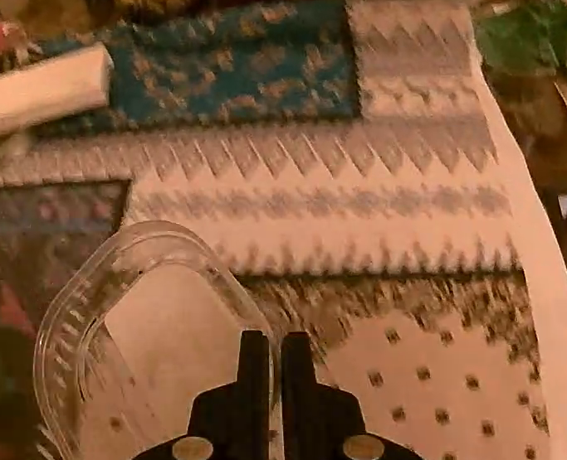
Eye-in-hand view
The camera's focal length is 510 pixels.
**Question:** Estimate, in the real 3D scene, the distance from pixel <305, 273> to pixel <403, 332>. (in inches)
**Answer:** 2.2 inches

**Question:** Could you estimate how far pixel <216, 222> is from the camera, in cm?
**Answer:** 27.6 centimetres

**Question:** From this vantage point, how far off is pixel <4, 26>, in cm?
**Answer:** 33.4 centimetres

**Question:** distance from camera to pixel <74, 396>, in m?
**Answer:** 0.225 metres

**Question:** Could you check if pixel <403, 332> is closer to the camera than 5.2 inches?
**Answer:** no

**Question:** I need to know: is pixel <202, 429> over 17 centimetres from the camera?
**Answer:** no

